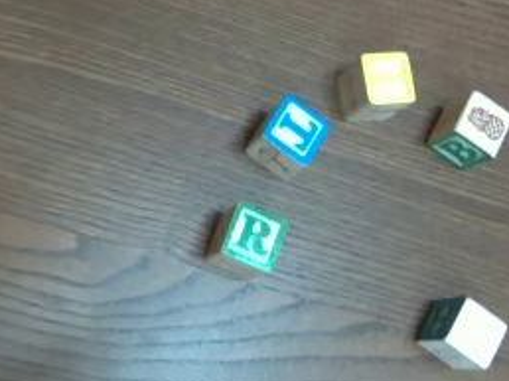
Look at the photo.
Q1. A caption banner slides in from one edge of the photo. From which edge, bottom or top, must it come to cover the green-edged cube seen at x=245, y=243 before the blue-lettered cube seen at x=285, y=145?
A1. bottom

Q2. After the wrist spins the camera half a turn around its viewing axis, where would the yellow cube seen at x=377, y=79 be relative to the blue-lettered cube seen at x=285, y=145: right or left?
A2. left

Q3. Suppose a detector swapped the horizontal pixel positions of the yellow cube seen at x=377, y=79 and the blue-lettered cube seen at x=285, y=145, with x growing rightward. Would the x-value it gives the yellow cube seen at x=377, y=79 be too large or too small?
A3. too small

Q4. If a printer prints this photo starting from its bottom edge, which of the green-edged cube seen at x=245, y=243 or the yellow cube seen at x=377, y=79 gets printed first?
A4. the green-edged cube

